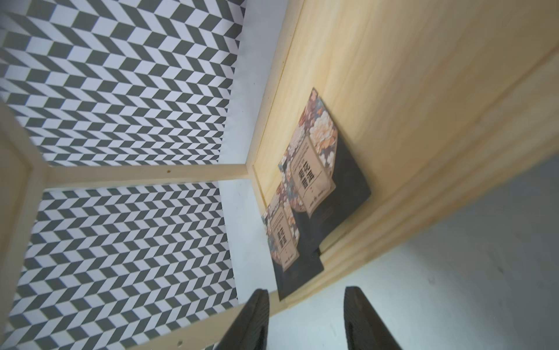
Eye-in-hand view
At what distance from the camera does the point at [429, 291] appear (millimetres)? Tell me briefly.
99mm.

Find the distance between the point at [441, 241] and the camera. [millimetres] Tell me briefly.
94mm from the camera.

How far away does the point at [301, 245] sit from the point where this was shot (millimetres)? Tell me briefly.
166mm from the camera.

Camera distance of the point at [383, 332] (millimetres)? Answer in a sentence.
The point at [383, 332] sits about 63mm away.

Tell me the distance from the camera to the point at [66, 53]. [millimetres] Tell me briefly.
Depth: 307mm.

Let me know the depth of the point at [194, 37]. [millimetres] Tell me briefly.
About 341mm.

